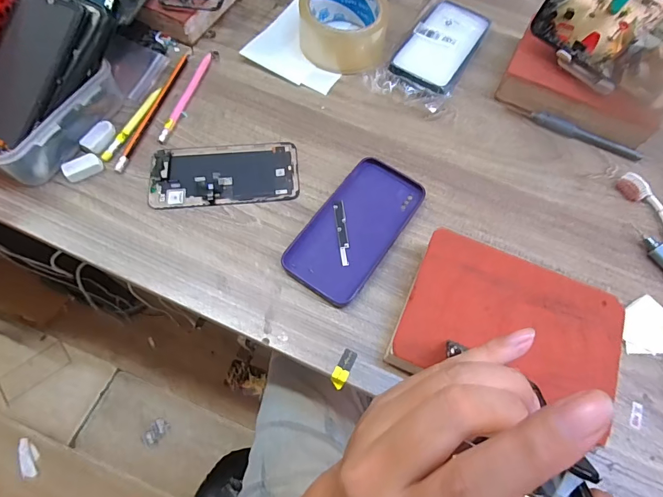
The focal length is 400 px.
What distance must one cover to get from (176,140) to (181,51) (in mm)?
127

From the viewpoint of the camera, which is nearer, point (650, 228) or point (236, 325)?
point (236, 325)

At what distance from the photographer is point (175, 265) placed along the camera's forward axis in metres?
0.359

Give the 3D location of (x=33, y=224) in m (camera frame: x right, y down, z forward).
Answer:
(-0.264, -0.021, 0.373)

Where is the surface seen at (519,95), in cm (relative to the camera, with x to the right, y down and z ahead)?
(20.4, -16.6, 42.3)

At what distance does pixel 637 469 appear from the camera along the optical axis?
290 millimetres

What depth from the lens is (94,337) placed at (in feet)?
3.498

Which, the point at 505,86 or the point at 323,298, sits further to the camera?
the point at 505,86

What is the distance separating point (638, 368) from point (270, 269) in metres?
0.322

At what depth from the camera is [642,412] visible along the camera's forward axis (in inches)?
12.04

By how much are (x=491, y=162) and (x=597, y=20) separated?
0.159 metres

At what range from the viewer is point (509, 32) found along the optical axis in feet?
1.600

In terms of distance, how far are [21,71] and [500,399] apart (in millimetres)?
464

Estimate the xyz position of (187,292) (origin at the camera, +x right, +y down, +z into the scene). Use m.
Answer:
(-0.120, 0.037, 0.346)

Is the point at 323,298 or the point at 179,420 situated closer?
the point at 323,298

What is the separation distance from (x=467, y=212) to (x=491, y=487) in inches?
11.44

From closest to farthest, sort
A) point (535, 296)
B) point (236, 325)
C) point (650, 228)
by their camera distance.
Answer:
point (535, 296)
point (236, 325)
point (650, 228)

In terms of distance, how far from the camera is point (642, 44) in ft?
1.149

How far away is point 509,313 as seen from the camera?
298 millimetres

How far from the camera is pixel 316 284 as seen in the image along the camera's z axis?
1.135 feet

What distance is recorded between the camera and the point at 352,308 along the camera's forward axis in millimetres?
344

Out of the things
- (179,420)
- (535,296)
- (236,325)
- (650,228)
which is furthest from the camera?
(179,420)

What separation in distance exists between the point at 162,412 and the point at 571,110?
103.0 centimetres
